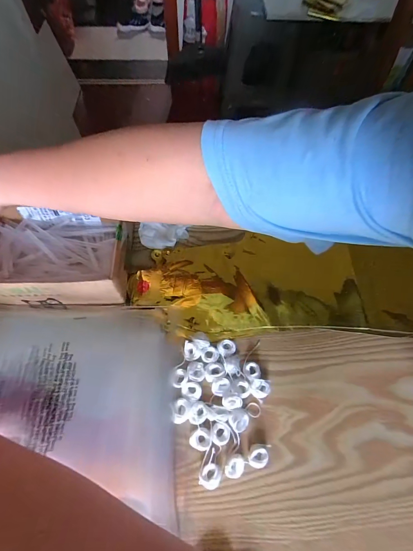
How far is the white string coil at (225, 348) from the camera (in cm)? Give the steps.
Endpoints: (218, 352), (235, 344)
Actual span ≈ 2.2 cm
Span in pixels = √((235 − 218)² + (352 − 344)²) = 19 px
Focal length ≈ 270 px
Depth = focal length × actual span ÷ span in pixels = 270 × 2.2 ÷ 19 = 31.3 cm
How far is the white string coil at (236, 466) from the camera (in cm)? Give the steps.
Endpoints: (235, 454), (235, 479)
Actual span ≈ 2.5 cm
Span in pixels = 479 − 454 = 25 px
Depth = focal length × actual span ÷ span in pixels = 270 × 2.5 ÷ 25 = 27.0 cm
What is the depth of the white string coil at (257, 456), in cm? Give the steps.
Endpoints: (258, 444), (258, 469)
Actual span ≈ 2.6 cm
Span in pixels = 469 − 444 = 25 px
Depth = focal length × actual span ÷ span in pixels = 270 × 2.6 ÷ 25 = 28.1 cm
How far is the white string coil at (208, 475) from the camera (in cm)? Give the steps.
Endpoints: (210, 463), (210, 490)
Actual span ≈ 2.7 cm
Span in pixels = 490 − 463 = 27 px
Depth = focal length × actual span ÷ span in pixels = 270 × 2.7 ÷ 27 = 27.0 cm
